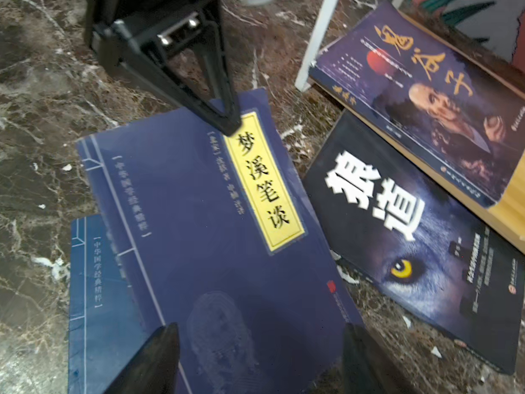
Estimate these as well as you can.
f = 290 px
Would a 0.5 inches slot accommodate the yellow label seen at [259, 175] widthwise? no
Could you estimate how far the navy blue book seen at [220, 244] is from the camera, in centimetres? roughly 17.5 centimetres
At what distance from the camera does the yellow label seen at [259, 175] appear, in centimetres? roughly 20.1 centimetres
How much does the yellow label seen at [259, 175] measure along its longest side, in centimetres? roughly 8.3 centimetres
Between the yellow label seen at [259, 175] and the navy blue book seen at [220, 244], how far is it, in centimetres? roughly 5.3 centimetres
